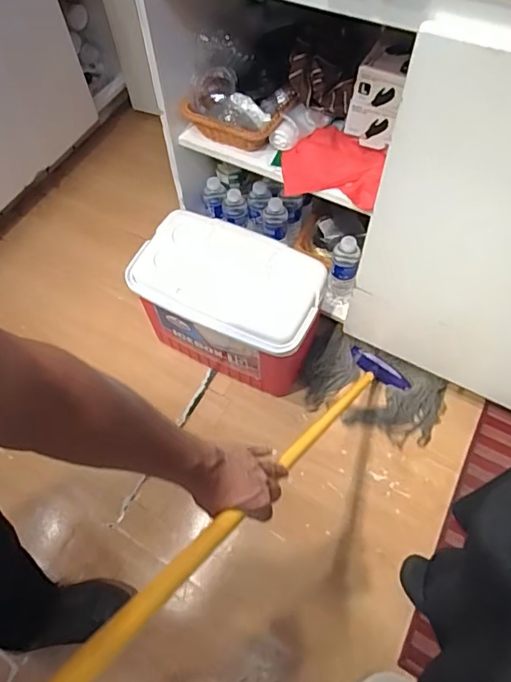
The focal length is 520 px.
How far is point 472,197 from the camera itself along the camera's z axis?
2.611ft

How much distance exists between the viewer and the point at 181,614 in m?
1.096

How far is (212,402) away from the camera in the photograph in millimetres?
1284

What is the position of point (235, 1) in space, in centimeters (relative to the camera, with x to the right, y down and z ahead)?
(-4.0, -67.0, 96.1)

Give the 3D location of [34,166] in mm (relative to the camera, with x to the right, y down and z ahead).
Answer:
(-678, -536, 1510)

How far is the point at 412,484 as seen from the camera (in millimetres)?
1170

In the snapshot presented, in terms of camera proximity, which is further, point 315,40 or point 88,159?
point 88,159

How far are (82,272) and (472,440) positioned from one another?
3.614 ft

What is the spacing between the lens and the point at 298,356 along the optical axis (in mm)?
1299

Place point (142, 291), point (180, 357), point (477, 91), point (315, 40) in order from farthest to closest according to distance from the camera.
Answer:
point (180, 357) → point (142, 291) → point (315, 40) → point (477, 91)

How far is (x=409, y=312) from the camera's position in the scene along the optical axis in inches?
42.74

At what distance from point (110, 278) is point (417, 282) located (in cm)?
84.7

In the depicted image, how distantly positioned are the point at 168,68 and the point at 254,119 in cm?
24.1

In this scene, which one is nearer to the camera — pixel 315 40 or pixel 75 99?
pixel 315 40

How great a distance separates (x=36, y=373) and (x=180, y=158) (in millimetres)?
921

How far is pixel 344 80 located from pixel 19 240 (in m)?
1.089

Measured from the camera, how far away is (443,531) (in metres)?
1.136

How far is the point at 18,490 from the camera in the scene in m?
1.206

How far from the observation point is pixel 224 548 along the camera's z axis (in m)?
1.143

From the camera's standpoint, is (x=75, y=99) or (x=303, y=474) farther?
(x=75, y=99)

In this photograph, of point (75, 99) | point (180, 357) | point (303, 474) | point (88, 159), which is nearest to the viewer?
point (303, 474)

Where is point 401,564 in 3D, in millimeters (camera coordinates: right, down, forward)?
(287, 439, 1091)

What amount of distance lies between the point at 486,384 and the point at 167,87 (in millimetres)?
930
